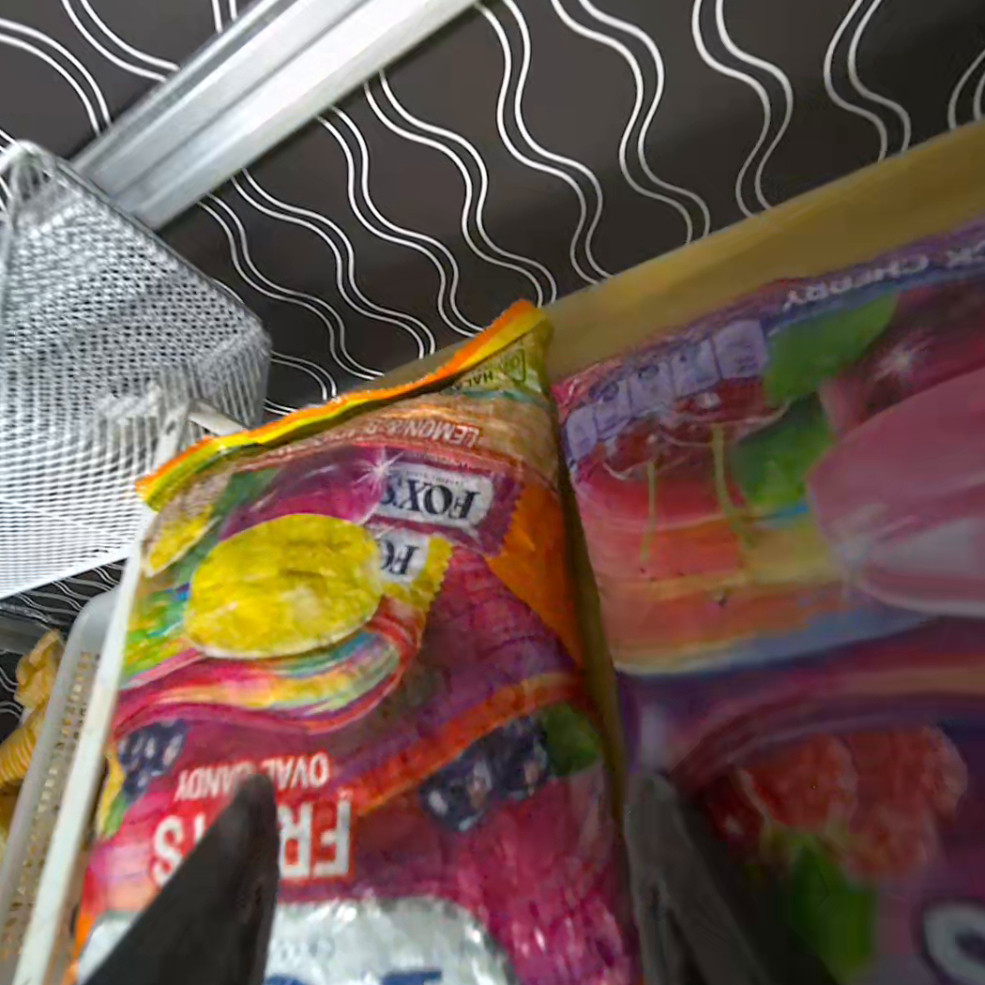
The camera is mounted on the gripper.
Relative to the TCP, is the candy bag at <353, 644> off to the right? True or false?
False
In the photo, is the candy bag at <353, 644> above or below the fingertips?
Above
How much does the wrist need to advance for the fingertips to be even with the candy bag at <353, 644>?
Approximately 1.3 in
